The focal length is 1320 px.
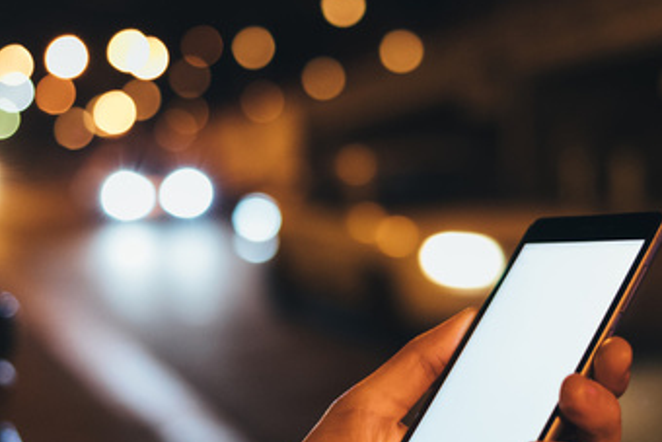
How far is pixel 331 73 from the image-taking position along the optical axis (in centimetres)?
6563

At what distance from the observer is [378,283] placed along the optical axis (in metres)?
13.6

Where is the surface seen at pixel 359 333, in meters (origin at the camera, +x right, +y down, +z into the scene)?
(0.30, 1.22, 14.12)

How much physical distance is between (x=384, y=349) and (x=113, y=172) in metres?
27.4

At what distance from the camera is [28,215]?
139 ft

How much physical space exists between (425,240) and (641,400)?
4.53 metres

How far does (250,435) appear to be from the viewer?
29.6ft

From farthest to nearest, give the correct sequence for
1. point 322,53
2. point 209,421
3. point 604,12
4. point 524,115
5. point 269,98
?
1. point 269,98
2. point 322,53
3. point 524,115
4. point 604,12
5. point 209,421

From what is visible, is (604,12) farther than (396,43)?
No

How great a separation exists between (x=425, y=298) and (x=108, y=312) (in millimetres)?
6089

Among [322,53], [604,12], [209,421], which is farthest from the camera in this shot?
[322,53]

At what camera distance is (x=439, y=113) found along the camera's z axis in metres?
56.6

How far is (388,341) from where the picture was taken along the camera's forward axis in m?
13.1

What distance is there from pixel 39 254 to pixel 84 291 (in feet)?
26.5

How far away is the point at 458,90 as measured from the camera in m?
49.3

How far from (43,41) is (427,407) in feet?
46.6

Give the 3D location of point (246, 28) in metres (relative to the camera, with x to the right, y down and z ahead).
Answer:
(-4.03, -9.19, 63.84)

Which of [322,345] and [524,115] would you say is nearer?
[322,345]

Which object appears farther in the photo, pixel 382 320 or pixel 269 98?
pixel 269 98

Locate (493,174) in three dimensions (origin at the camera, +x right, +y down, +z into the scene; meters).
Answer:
(5.59, -1.60, 45.15)

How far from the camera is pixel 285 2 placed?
159 ft

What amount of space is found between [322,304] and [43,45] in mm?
4667

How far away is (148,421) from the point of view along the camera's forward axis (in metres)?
9.94
